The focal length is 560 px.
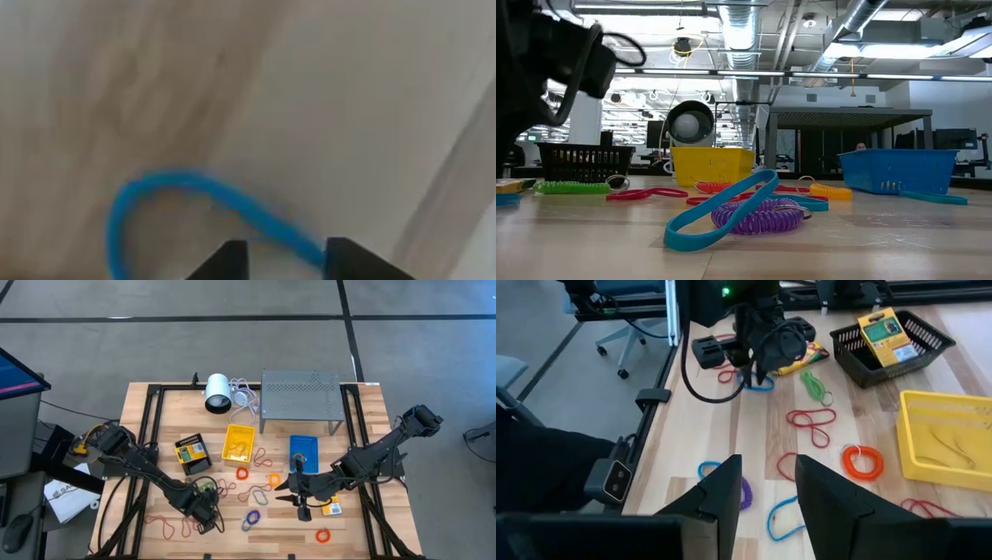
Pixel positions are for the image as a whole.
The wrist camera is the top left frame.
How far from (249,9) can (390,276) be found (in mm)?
53

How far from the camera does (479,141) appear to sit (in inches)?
4.56

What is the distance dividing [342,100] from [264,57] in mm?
18

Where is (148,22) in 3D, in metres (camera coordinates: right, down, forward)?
(-0.018, -0.021, 0.102)

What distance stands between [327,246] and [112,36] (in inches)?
2.19

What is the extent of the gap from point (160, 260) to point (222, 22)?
48mm

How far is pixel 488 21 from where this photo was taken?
11.0cm

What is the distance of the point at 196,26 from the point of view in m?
0.103

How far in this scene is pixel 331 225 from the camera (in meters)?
0.115

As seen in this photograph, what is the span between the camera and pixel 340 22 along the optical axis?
4.19 inches

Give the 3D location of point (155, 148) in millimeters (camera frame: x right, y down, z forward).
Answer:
(-18, 2, 107)

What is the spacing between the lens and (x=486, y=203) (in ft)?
0.391

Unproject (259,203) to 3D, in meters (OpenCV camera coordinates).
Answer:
(0.002, 0.013, 0.112)

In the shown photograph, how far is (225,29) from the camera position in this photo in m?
0.104

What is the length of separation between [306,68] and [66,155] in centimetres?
4.9

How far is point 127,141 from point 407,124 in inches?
2.19

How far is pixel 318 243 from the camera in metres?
0.116

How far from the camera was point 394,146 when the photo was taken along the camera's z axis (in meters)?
0.113
